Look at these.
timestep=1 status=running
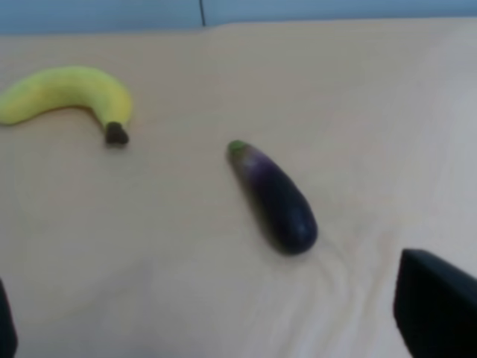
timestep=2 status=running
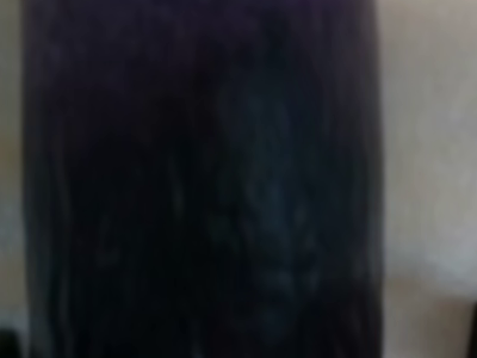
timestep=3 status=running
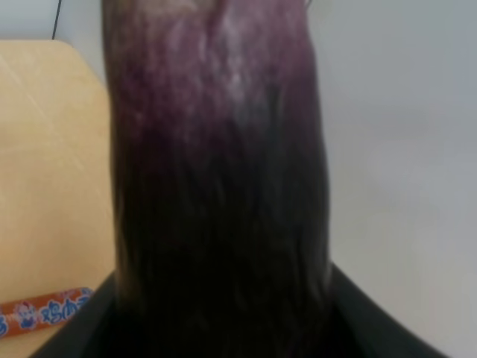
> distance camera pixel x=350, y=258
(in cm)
47.6 cm
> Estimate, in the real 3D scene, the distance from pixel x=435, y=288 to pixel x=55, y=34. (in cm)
65.9 cm
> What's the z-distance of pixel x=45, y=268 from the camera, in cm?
44.9 cm
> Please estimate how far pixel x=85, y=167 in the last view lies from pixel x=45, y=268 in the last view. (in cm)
14.7 cm
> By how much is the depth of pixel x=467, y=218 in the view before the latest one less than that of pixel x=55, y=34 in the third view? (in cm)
59.0 cm
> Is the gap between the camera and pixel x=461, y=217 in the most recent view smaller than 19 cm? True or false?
false
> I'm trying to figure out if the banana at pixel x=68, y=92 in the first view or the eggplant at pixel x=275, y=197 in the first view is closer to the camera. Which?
the eggplant
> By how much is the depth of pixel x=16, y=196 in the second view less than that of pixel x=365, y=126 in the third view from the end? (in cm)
41.7 cm
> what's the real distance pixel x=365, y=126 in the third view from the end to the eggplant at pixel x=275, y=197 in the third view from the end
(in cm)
17.5 cm
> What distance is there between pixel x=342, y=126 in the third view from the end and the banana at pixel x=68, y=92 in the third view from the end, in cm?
34.6 cm
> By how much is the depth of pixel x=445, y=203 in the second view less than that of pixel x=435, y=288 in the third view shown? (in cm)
26.7 cm
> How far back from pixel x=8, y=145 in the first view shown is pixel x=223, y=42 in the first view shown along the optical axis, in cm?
11.5 cm
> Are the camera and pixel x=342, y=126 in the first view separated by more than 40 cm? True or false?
true
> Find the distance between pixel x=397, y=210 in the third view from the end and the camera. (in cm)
47.7 cm
